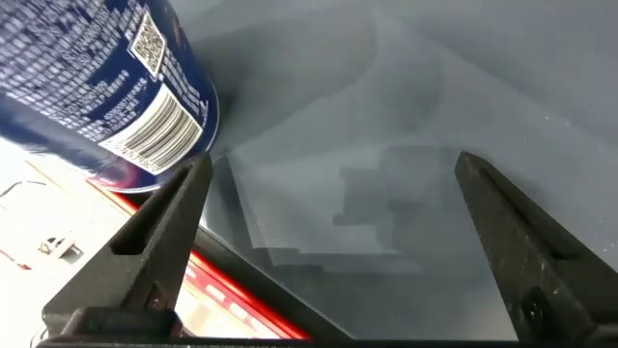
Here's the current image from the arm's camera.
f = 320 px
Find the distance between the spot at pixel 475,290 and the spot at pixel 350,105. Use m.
Estimated: 0.093 m.
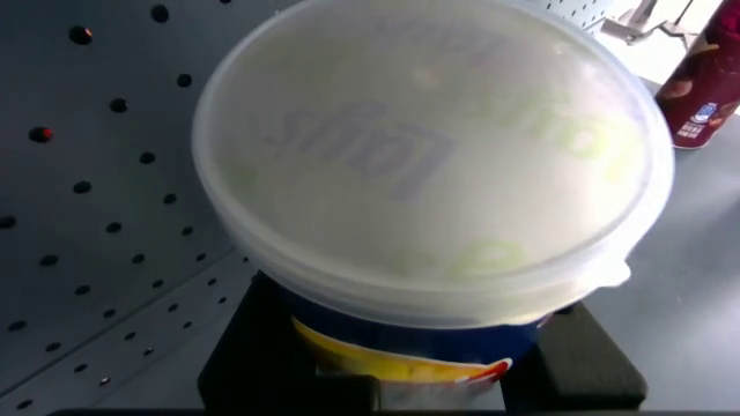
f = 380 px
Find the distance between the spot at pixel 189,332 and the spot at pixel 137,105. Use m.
Estimated: 0.157 m.
